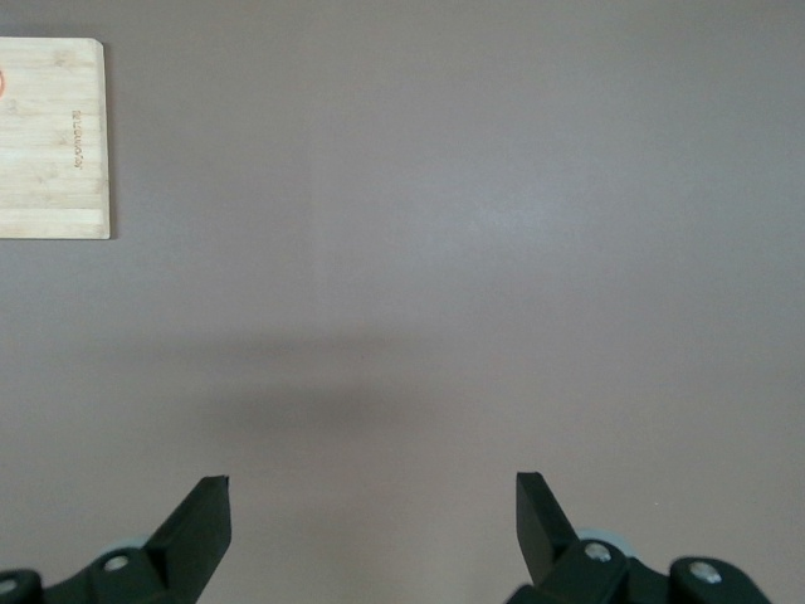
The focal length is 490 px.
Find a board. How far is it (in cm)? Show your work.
Position in the image: (54, 157)
Edge pixels: (54, 39), (54, 238)
Size in pixels = 238 - 39 = 199 px
Real size ~ 23.9 cm
Depth = focal length * real size / size in pixels = 490 * 23.9 / 199 = 58.8 cm
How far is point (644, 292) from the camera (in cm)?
60.7
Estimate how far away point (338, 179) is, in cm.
60.3
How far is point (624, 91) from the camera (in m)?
0.59
